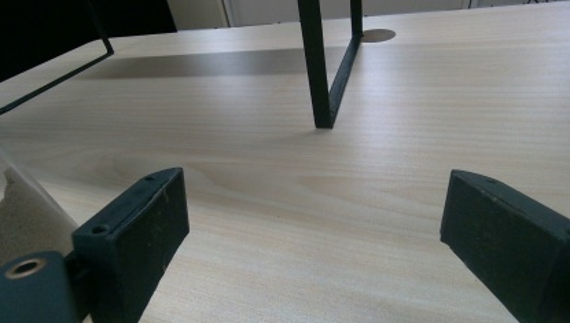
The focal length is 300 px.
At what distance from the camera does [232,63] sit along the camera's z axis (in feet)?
1.00

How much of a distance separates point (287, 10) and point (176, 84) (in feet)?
3.82

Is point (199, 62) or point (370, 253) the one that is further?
point (199, 62)

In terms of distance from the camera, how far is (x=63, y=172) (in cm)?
19.4

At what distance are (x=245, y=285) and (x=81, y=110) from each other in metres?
0.25

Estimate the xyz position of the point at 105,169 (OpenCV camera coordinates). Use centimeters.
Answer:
(-11.5, 0.5, 19.0)

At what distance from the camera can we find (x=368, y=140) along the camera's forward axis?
174 mm

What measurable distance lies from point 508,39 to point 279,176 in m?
0.25

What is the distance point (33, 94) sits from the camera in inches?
12.47

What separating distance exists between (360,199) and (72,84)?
1.141ft

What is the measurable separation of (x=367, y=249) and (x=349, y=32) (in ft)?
0.94

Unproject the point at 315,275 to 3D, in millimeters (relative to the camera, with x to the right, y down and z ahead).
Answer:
(11, 43, 113)

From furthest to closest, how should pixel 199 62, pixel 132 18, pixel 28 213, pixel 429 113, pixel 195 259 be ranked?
pixel 132 18 > pixel 199 62 > pixel 429 113 > pixel 195 259 > pixel 28 213

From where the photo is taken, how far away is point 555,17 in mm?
282

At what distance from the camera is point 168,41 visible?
0.41 meters

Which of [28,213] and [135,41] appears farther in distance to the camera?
[135,41]

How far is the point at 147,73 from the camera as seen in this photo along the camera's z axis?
1.049 ft

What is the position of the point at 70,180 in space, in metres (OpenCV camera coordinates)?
(-0.134, 0.012, 0.185)

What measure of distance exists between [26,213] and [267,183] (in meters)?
0.10

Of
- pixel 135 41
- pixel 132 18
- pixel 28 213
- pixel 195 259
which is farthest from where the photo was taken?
pixel 132 18

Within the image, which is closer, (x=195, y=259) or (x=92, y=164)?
(x=195, y=259)

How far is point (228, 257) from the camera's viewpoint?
12.5 cm

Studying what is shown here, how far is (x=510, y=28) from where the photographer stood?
277 millimetres
